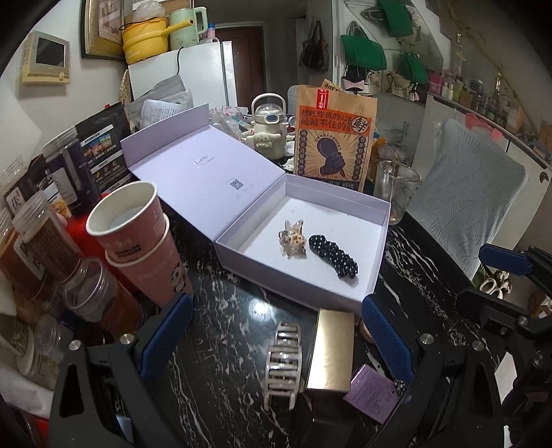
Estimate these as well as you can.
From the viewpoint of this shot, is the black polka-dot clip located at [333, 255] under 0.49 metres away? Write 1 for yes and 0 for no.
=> 1
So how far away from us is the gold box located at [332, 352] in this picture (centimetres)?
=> 19.1
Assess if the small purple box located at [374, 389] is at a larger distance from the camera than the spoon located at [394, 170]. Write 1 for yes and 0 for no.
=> 0
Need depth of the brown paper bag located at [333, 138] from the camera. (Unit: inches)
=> 14.3
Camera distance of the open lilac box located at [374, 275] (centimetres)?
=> 26.2
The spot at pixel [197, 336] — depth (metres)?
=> 0.247
